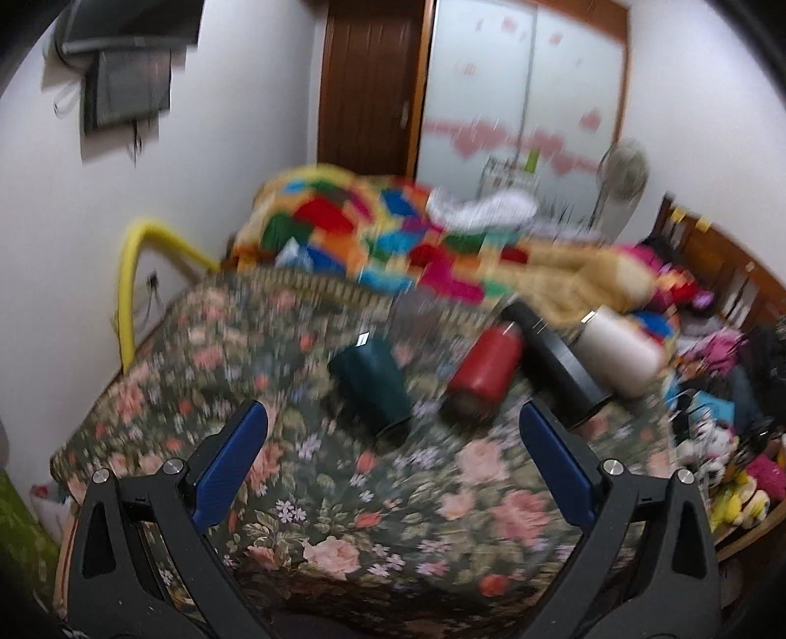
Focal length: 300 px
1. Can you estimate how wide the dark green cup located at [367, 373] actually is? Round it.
roughly 6cm
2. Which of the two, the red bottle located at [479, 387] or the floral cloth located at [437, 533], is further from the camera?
the red bottle
